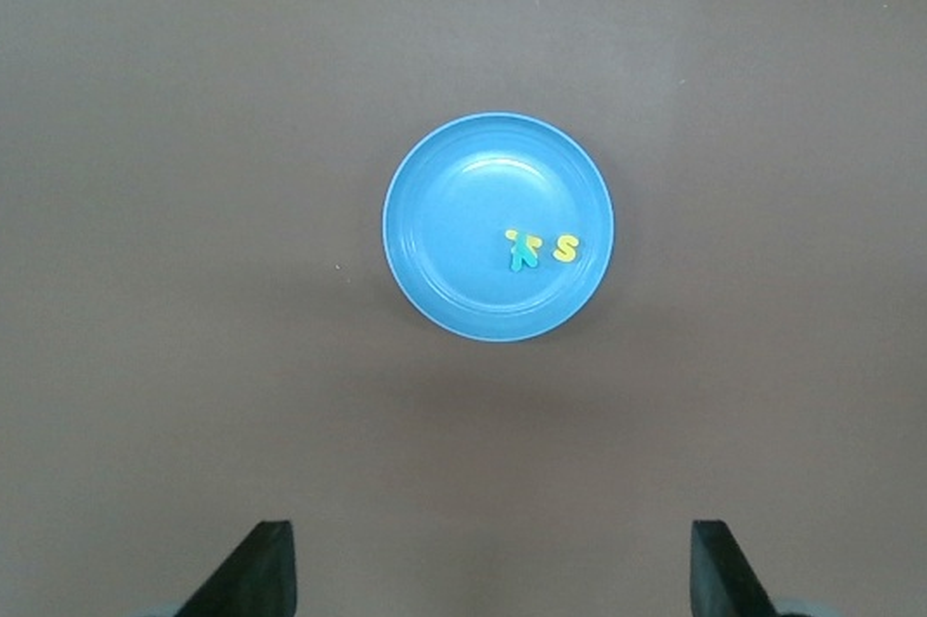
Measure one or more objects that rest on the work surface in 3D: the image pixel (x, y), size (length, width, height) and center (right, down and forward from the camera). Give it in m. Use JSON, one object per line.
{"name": "blue plate", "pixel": [498, 226], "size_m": [0.194, 0.191, 0.021], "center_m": [0.031, -0.070, 0.588]}

